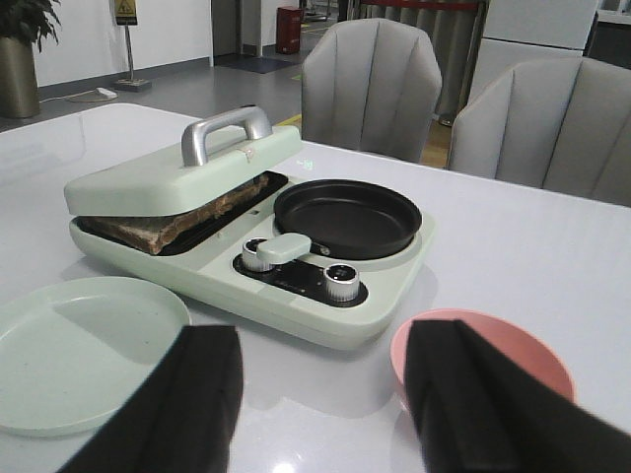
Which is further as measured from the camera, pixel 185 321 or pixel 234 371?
pixel 185 321

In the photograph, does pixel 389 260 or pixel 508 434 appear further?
pixel 389 260

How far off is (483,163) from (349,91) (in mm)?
691

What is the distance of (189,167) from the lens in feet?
1.513

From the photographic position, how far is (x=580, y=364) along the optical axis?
0.459 meters

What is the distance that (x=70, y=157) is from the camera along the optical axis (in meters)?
0.826

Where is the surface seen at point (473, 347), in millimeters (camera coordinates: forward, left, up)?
(86, -28, -22)

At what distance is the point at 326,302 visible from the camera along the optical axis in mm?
417

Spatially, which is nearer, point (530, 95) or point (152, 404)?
point (152, 404)

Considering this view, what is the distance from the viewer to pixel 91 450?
67 millimetres

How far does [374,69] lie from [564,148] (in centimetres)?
77.1

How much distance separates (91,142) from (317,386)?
27.37 inches

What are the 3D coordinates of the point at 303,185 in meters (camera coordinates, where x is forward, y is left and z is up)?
(0.587, 0.012, 0.048)

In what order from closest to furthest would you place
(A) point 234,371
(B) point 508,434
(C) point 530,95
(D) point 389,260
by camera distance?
(B) point 508,434, (A) point 234,371, (D) point 389,260, (C) point 530,95

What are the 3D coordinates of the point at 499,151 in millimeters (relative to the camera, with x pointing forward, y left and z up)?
(1247, -476, 189)

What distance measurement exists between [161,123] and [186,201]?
65.3cm

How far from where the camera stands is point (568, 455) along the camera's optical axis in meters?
0.058

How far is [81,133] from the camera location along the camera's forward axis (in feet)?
3.064

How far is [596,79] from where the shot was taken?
3.818ft

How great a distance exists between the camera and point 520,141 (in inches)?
48.69

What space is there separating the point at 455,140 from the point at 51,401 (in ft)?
3.520

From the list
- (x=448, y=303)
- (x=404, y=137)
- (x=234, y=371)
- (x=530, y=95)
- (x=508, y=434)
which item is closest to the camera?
(x=508, y=434)
